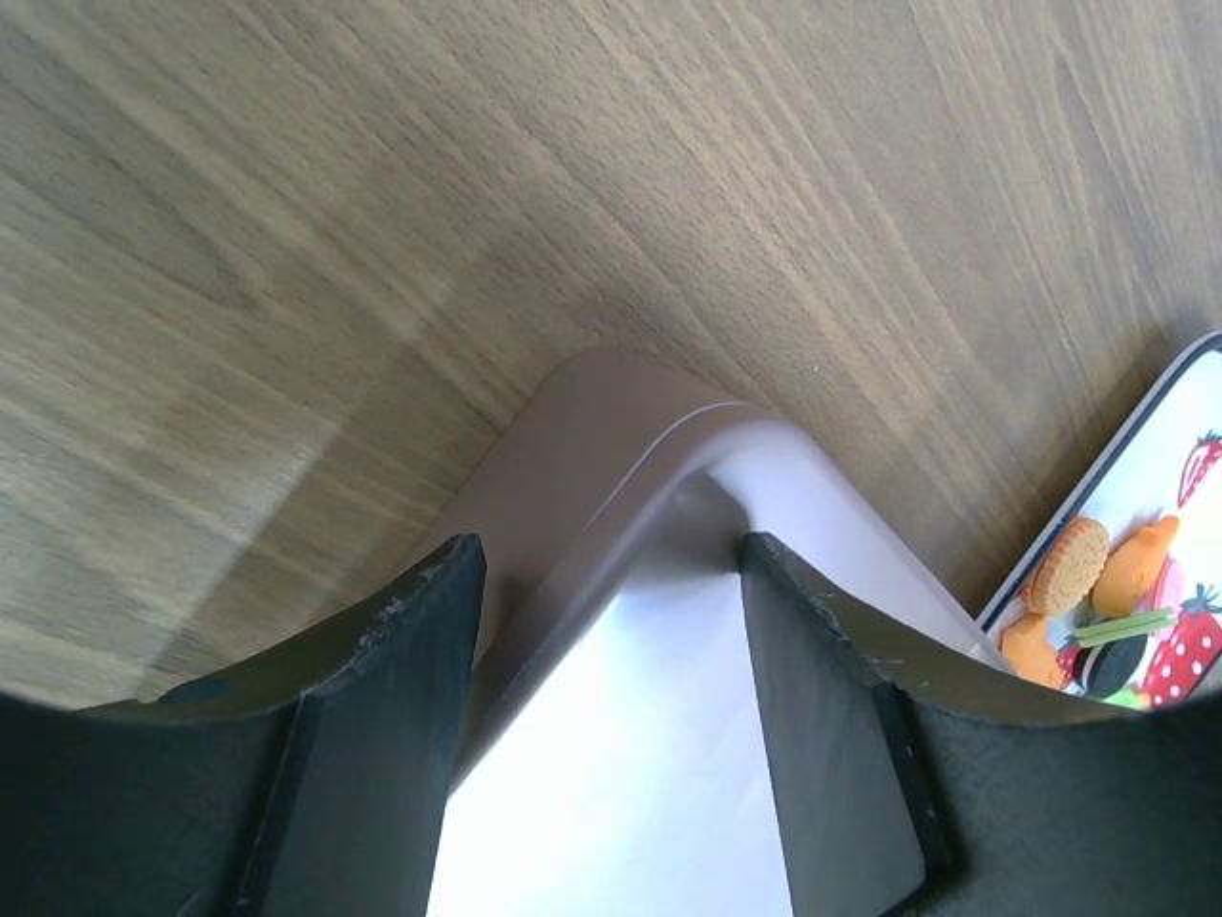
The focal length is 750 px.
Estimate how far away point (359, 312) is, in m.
0.160
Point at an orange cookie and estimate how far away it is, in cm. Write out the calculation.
Position in the image: (1072, 568)
Edges: (1040, 614), (1100, 523)
Span in pixels = √((1100 − 1040)² + (614 − 523)²) = 109 px
Real span ≈ 4.8 cm
Depth = focal length × real span / span in pixels = 750 × 4.8 / 109 = 33.0 cm
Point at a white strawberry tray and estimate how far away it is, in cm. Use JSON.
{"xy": [1156, 472], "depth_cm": 36.1}
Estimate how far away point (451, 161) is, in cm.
15.9
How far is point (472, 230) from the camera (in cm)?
16.6
